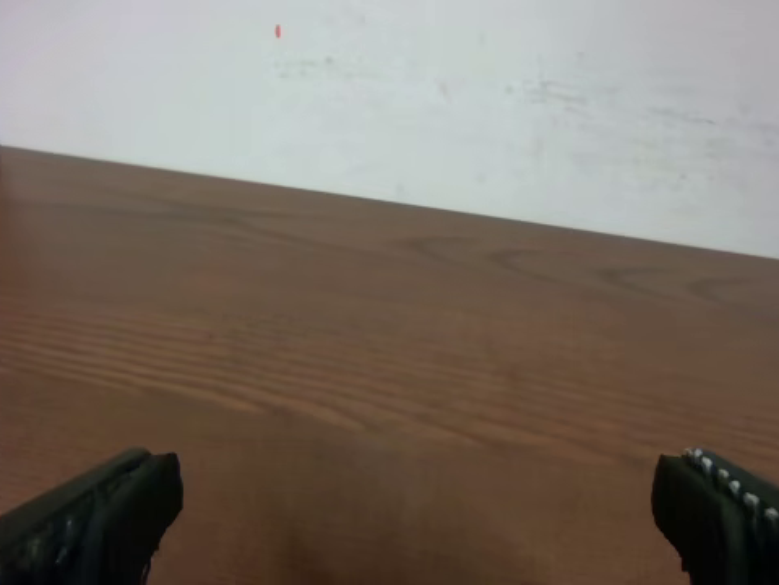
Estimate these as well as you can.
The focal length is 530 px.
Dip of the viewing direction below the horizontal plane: 33 deg
